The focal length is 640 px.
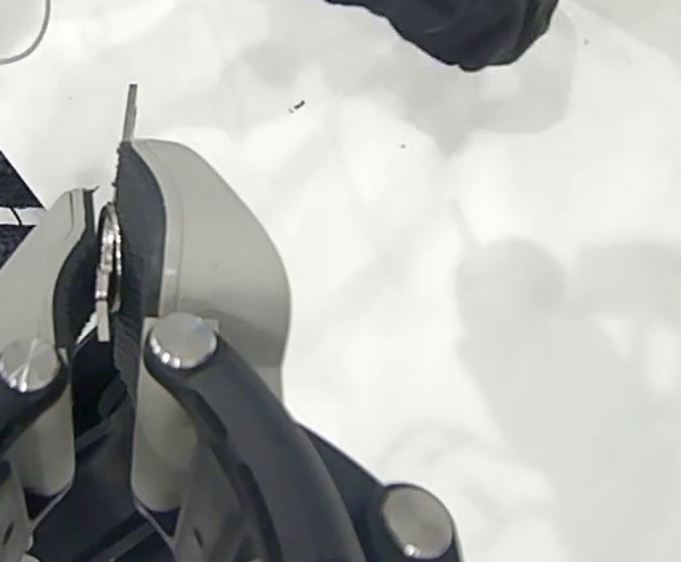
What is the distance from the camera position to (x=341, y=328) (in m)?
0.444

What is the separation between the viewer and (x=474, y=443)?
16.44 inches

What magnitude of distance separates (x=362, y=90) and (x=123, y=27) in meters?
0.227

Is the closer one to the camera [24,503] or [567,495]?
[24,503]

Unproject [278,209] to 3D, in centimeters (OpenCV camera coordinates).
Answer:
(-4.5, -5.0, 45.8)

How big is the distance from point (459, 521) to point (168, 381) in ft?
1.227

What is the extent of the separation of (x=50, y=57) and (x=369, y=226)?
34.5 centimetres

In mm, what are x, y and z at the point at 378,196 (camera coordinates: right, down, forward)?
(23, -56, 437)

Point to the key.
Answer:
[130, 119]

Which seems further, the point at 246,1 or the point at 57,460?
the point at 246,1

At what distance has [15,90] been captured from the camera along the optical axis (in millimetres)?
546

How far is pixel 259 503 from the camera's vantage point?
72 millimetres

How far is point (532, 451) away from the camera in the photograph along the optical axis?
0.408 m

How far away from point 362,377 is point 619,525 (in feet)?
0.490

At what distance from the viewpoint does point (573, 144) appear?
403 mm

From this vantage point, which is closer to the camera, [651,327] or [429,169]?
[651,327]

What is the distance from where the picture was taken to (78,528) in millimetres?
805

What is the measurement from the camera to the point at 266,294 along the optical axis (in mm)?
90
